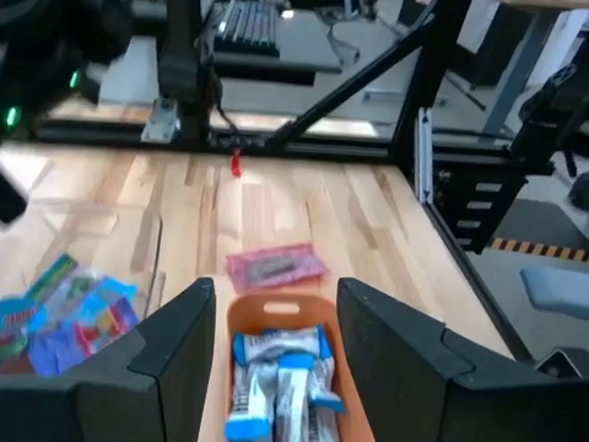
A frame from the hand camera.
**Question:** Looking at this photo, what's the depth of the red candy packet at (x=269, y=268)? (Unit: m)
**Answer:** 0.466

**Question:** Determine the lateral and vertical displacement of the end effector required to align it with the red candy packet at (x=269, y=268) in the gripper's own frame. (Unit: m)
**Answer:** 0.021 to the right, 0.152 down

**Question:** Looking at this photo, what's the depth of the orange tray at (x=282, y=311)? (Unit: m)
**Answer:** 0.373

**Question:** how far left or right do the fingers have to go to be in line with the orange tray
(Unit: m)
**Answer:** 0.028 to the right

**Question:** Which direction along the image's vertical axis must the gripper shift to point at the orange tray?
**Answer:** down

